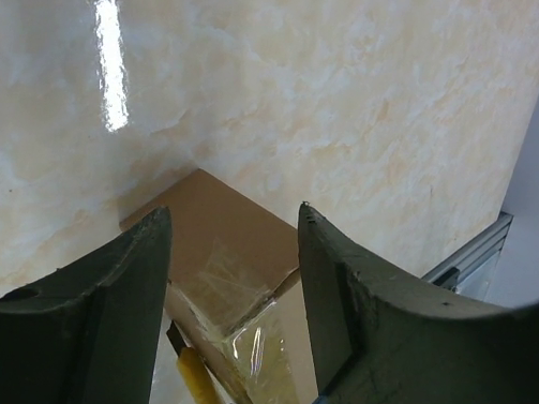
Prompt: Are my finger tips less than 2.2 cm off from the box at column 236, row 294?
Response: No

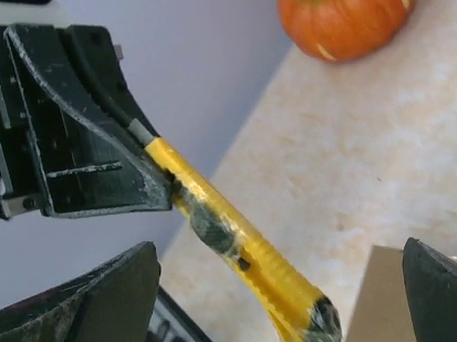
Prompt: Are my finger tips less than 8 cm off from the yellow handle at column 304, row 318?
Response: Yes

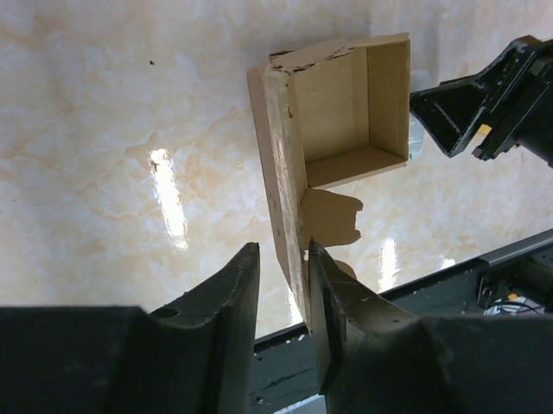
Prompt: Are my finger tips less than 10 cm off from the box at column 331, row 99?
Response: No

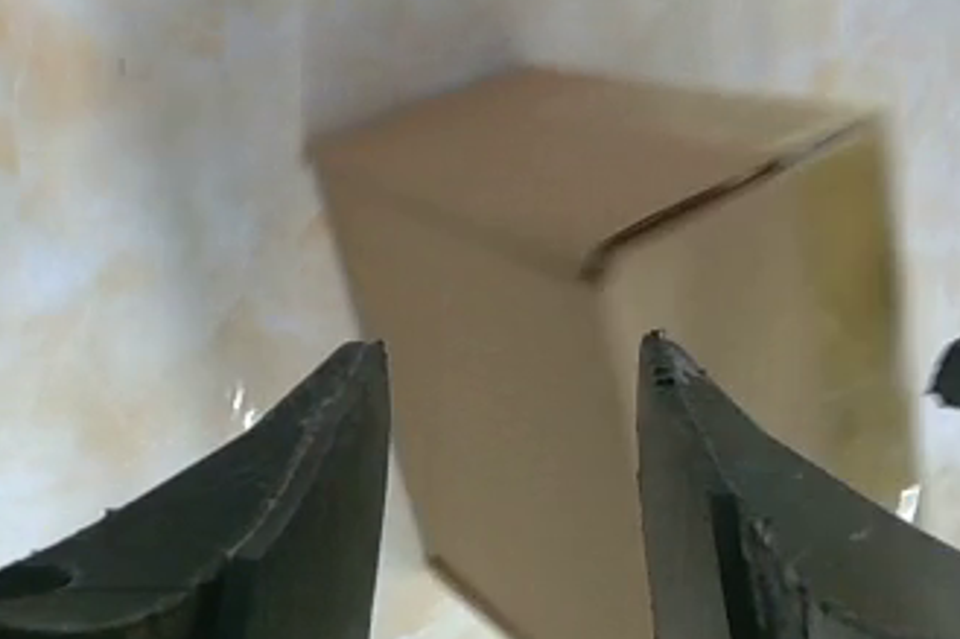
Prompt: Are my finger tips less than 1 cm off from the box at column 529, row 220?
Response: No

